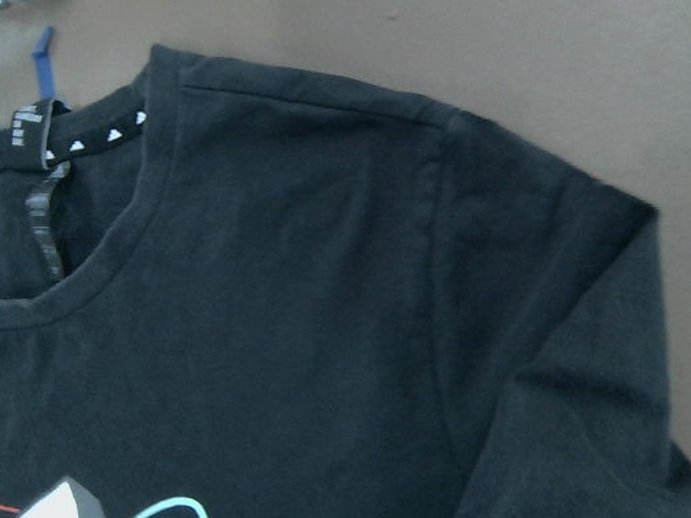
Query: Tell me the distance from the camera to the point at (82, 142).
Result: Roughly 30.8 centimeters from the viewpoint.
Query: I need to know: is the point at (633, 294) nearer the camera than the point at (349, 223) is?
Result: Yes.
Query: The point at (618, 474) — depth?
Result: About 19.3 centimeters.
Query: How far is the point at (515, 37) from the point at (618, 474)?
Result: Best guess: 16.7 centimeters.
